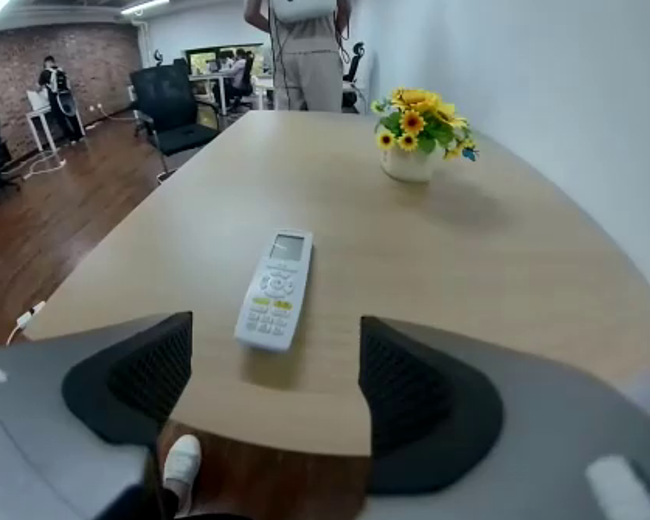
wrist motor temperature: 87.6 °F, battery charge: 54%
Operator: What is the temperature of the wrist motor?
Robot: 87.6 °F
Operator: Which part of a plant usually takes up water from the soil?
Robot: The roots
Operator: Point [284, 87] or point [166, 384], which one's closer?
Robot: Point [166, 384]
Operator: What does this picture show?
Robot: A gripper is over a light wooden table holding a white remote control and a pot of yellow flowers, with people and chairs in the office behind.
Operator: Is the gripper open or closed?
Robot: It's open.
